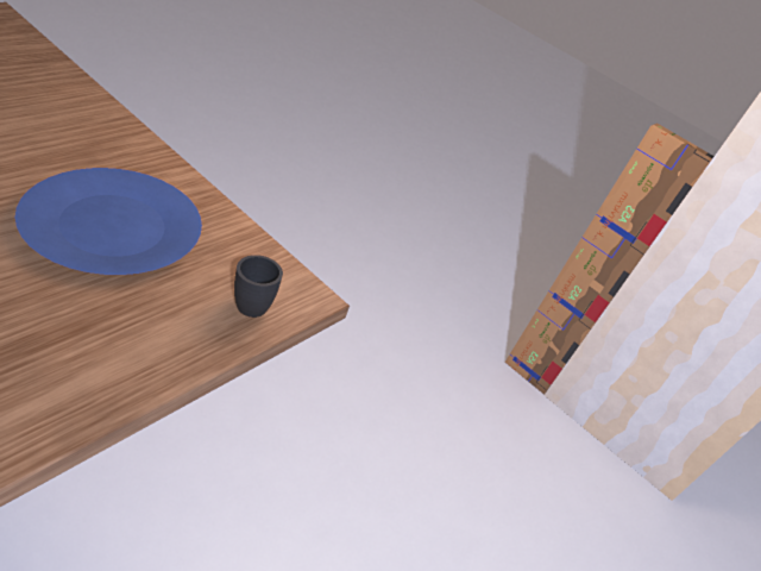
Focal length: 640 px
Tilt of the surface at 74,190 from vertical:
73°
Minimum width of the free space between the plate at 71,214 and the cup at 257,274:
9 centimeters
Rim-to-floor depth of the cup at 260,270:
6 centimeters
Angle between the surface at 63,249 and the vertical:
74°
